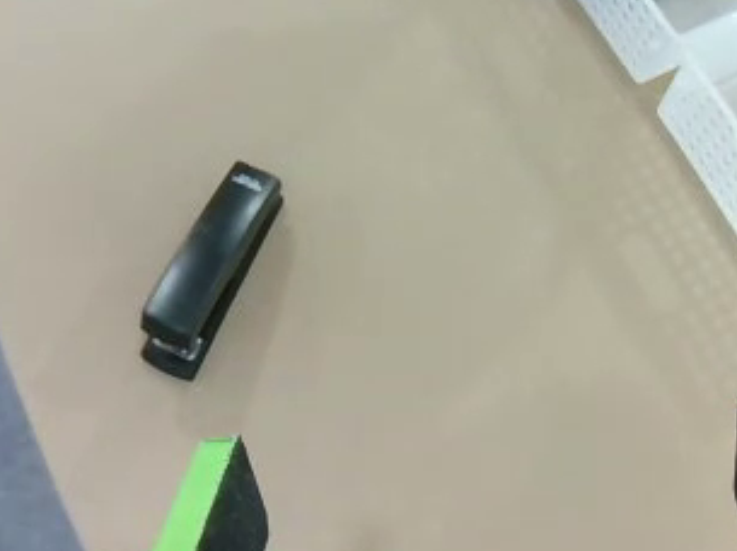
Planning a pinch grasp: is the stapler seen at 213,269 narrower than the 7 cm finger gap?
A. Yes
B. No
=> A. Yes
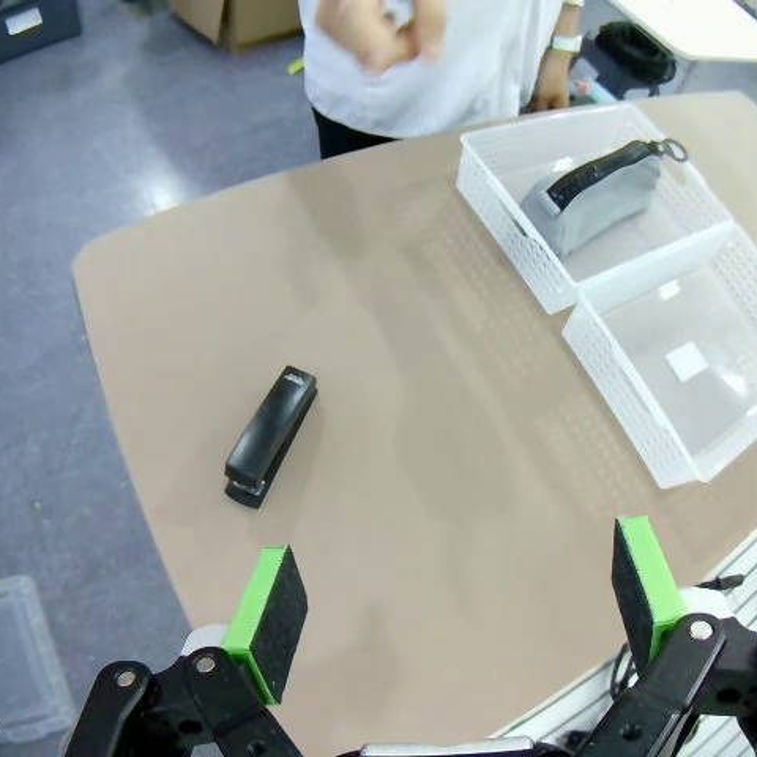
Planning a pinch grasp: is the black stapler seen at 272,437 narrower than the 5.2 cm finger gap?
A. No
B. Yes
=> B. Yes
